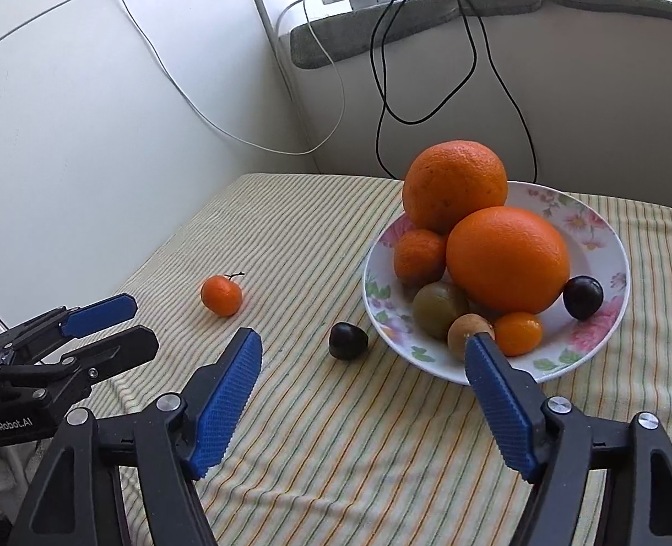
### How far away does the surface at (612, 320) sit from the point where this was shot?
~0.134 meters

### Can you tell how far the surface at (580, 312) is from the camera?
~0.150 meters

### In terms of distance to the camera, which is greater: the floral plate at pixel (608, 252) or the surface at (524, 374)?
the floral plate at pixel (608, 252)

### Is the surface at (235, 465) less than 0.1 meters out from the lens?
no

